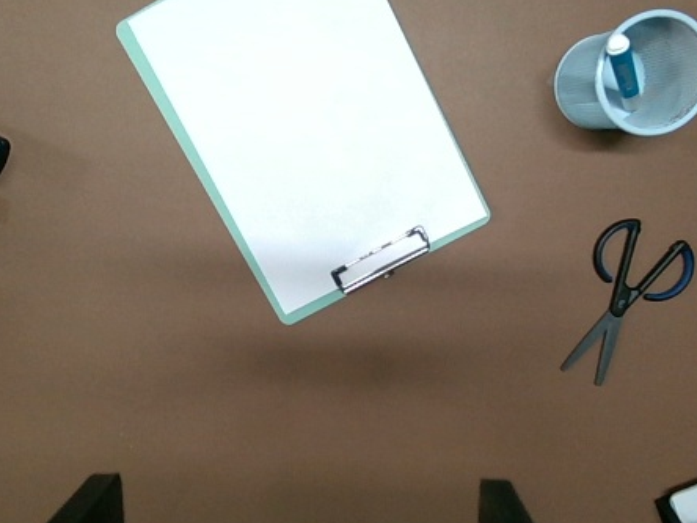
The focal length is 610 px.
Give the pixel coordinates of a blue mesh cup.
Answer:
(672, 91)

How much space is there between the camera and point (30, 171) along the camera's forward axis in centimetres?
55.4

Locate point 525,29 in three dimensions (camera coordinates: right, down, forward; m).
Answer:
(0.155, -0.204, 0.536)

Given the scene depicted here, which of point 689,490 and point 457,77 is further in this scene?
point 689,490

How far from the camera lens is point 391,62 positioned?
539 mm

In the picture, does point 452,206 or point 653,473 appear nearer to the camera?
point 452,206

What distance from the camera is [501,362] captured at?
0.591m

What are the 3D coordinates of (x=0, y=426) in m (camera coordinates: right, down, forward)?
(-0.348, 0.165, 0.598)

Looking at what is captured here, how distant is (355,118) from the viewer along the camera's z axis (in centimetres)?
54.6

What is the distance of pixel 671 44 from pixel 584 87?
0.244ft

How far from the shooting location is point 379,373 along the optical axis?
592 mm

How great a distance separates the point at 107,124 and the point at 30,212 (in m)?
0.111

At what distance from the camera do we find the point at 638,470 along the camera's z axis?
0.613m

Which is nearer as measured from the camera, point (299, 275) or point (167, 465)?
point (299, 275)

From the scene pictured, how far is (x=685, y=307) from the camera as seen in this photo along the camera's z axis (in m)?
0.583

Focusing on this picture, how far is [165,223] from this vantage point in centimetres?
56.4

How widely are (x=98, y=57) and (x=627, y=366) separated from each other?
57.3 centimetres

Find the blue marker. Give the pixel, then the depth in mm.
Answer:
(622, 65), 457 mm

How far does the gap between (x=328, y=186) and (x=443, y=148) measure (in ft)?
0.358
